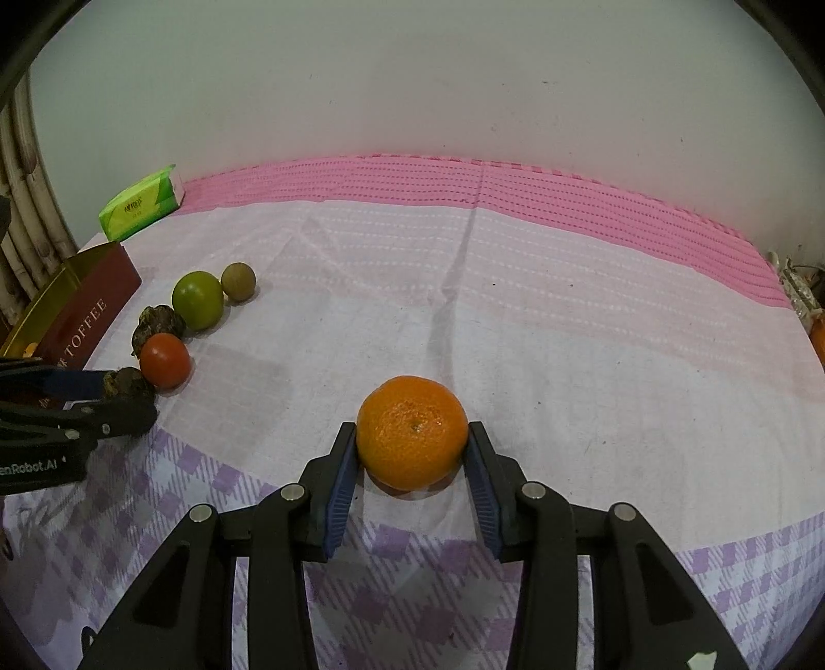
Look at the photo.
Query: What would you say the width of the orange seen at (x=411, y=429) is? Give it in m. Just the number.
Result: 0.038
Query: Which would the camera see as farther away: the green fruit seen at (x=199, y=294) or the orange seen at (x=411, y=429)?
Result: green fruit
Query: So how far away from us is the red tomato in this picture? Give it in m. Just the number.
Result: 0.130
